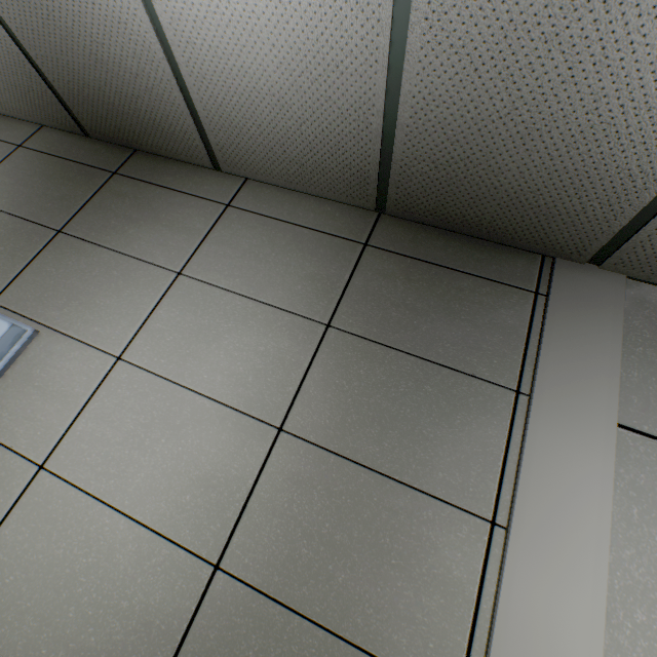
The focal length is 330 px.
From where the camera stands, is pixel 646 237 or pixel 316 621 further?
pixel 646 237

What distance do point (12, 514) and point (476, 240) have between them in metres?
2.26

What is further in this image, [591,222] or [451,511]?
[591,222]

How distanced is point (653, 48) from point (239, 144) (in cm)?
157

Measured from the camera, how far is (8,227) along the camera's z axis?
1.87 m

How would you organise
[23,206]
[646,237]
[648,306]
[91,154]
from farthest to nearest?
[91,154] > [23,206] > [648,306] > [646,237]

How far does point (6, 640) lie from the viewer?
41.9 inches

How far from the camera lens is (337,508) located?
3.83 ft

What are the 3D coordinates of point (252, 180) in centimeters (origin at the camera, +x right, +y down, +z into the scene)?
(-45, -86, 191)

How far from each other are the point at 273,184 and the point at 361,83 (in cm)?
78

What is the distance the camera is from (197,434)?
4.29 feet

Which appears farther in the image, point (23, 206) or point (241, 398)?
point (23, 206)

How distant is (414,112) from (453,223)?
0.55 meters

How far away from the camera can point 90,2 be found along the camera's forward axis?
4.44 ft

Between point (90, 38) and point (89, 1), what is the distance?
0.19 meters

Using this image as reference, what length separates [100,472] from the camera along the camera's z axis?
127cm

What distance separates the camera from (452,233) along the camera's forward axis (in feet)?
5.43

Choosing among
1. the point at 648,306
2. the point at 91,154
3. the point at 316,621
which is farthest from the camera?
the point at 91,154

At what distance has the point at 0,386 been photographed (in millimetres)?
1450

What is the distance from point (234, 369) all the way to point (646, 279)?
184 cm

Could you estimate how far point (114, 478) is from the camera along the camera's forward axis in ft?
4.12

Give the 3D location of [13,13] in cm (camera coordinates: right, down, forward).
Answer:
(-149, -149, 155)

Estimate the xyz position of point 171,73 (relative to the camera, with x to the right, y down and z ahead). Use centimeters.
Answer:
(-71, -116, 149)
